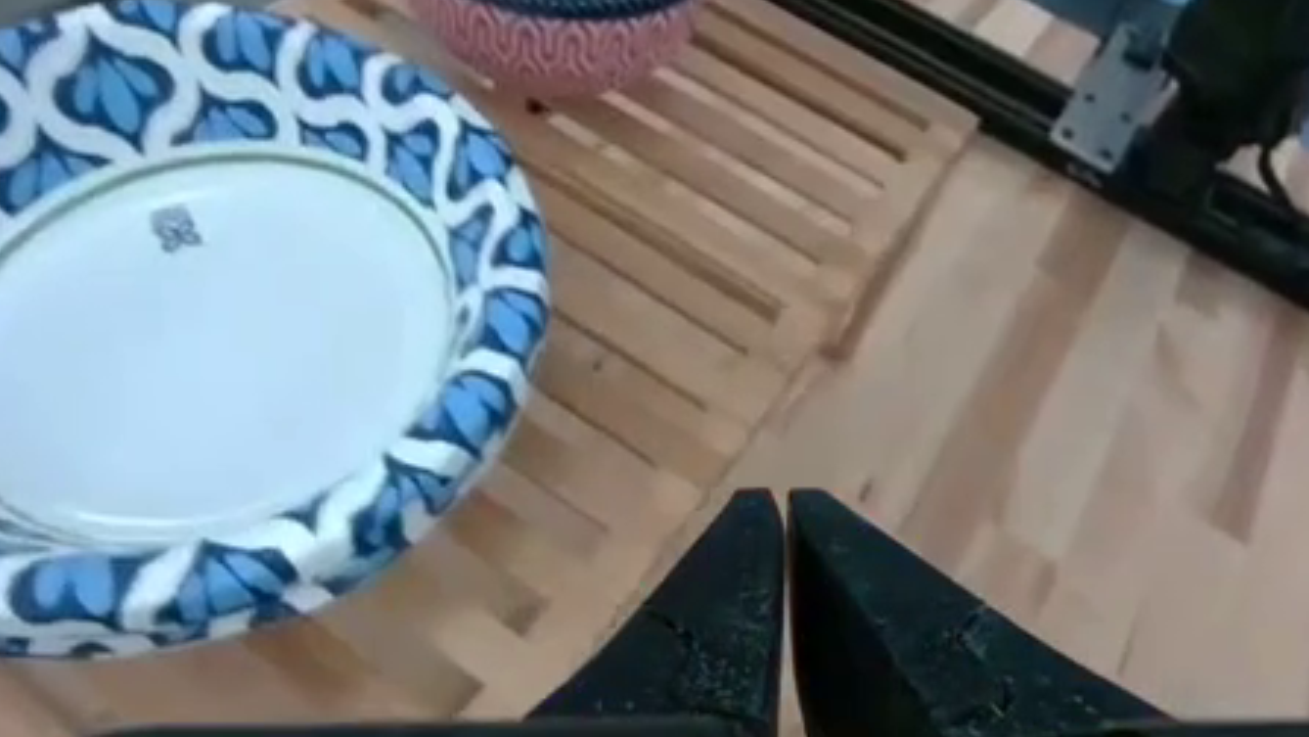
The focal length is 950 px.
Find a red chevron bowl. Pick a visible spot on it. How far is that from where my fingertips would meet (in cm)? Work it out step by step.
Where the fingertips would meet: pixel (783, 535), depth ≈ 11.0 cm
Red chevron bowl: pixel (547, 54), depth ≈ 32.4 cm
Ahead = object depth - fingertip depth = 32.4 - 11.0 = 21.4 cm
Right of the fingertips ≈ -6.1 cm
Down from the fingertips ≈ -12.6 cm
Straight-line distance = sqrt(ahead^2 + right^2 + down^2) = sqrt(21.4^2 + (-6.1)^2 + (-12.6)^2) = 25.6 cm
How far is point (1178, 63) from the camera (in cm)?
59.6
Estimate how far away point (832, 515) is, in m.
0.097
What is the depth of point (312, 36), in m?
0.277
